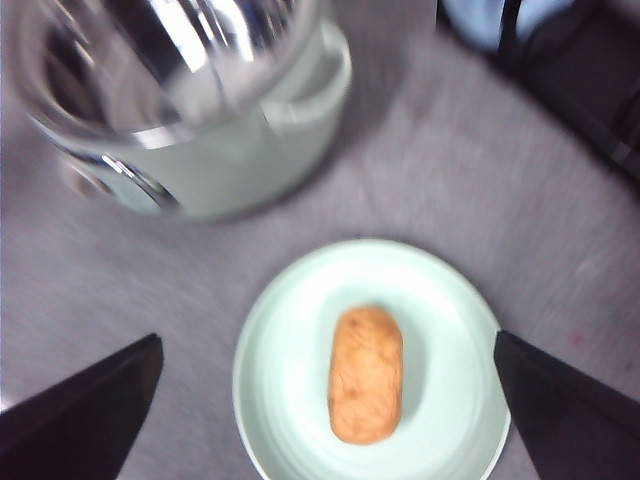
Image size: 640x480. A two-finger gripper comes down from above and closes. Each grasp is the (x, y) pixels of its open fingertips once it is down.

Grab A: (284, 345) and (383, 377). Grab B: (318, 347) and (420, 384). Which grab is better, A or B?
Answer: B

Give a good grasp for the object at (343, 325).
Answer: [[319, 368], [419, 376]]

